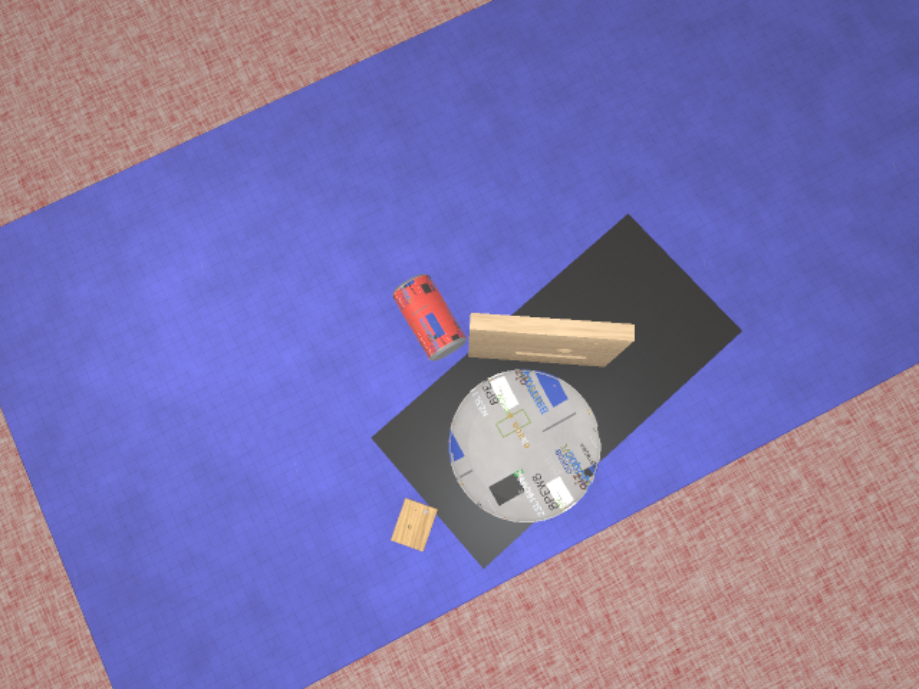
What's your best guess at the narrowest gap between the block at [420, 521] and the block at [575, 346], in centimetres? 23.5 centimetres.
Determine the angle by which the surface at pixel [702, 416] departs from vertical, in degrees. 90°.
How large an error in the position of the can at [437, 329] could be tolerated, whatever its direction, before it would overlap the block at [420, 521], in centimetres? 20.9 centimetres.
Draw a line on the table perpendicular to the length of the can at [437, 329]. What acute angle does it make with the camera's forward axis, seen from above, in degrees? 60°.
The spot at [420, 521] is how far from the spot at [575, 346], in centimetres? 34.5 centimetres.
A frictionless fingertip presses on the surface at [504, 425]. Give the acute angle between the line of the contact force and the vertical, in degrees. 0°.
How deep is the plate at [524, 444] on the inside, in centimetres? 1.8 centimetres.
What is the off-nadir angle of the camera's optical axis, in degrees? 11°.
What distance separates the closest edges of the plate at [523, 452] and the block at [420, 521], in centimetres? 4.7 centimetres.
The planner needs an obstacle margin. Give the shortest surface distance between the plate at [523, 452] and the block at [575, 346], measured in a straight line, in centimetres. 1.6 centimetres.
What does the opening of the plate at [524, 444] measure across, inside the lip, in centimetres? 22.6 centimetres.
